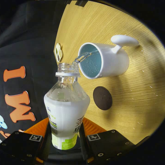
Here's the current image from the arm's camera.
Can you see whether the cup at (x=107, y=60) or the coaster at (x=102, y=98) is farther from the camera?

The coaster is the more distant one.

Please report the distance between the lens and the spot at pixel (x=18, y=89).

52.3 cm.

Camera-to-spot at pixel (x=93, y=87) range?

It's roughly 31.5 cm from the lens.

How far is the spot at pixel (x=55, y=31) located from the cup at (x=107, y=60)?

Just about 106.1 cm.

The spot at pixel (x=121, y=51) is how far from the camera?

12.7 cm, roughly.

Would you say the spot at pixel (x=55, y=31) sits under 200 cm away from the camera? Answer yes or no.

Yes

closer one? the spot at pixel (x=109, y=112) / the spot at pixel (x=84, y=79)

Closer: the spot at pixel (x=109, y=112)

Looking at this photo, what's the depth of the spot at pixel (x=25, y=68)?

The spot at pixel (x=25, y=68) sits about 60.1 cm away.

